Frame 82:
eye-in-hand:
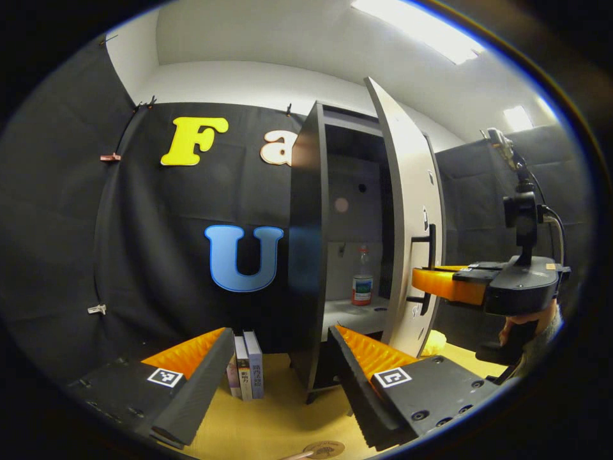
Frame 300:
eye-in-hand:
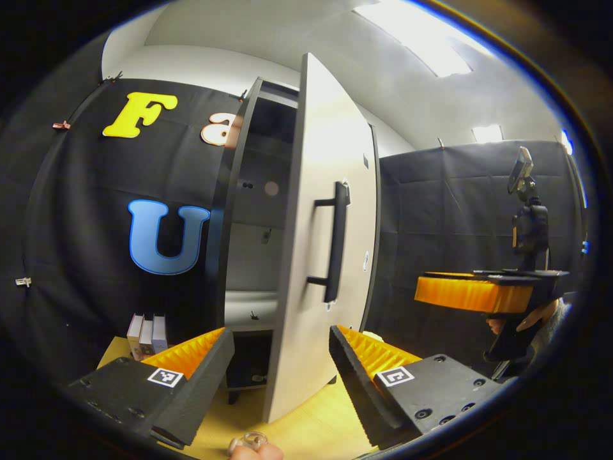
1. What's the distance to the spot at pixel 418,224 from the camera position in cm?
122
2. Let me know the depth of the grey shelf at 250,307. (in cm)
48
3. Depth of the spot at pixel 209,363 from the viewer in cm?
8
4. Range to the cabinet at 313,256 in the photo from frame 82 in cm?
44
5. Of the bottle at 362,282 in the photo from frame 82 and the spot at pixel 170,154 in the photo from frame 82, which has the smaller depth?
bottle at 362,282 in the photo from frame 82
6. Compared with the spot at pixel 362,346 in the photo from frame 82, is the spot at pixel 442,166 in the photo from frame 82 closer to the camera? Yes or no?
no
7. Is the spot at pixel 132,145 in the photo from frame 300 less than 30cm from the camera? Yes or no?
no
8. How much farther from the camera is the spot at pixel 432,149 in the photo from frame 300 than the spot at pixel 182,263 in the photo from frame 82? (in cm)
46
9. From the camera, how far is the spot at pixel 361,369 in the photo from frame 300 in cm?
8
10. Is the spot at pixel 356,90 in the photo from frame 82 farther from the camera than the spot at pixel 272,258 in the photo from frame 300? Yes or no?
yes
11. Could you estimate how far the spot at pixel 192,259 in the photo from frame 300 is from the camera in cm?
69
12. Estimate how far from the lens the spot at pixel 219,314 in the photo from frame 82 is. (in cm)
72
